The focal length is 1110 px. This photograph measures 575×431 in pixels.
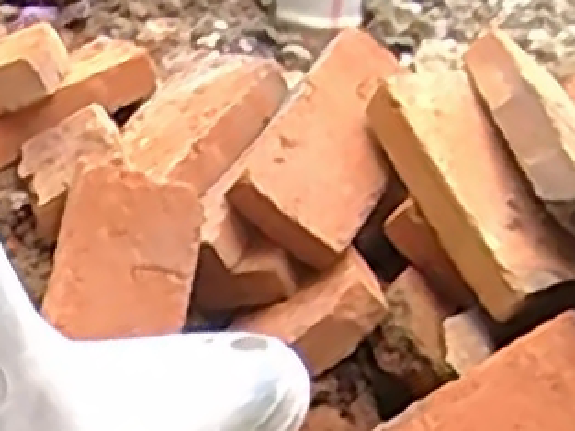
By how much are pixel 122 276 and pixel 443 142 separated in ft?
0.809

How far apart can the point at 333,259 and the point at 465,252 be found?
90 mm

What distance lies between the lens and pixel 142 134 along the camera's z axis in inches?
33.06

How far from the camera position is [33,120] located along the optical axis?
2.701ft

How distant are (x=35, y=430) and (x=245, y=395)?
0.115 meters

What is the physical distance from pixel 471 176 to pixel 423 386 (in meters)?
0.147

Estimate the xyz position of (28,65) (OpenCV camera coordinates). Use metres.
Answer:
(-0.192, -0.112, 0.804)

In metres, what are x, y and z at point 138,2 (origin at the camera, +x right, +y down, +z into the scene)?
(-0.151, -0.217, 1.109)

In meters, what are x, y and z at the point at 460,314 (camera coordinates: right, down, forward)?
(0.119, 0.068, 0.784)

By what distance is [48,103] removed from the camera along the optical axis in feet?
2.713

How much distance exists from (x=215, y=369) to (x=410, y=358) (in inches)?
7.18

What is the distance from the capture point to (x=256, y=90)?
832 mm

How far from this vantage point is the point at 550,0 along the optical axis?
1.190 m

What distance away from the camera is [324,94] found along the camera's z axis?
32.63 inches

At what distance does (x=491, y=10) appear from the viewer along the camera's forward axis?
1.200 meters

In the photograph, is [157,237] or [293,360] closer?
[293,360]

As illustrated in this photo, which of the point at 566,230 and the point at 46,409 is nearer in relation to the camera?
the point at 46,409

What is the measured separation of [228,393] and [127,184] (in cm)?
18.7

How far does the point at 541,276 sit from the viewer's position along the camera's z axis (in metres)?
0.745

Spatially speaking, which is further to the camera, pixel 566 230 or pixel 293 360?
pixel 566 230

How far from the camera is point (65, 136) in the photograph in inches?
31.87
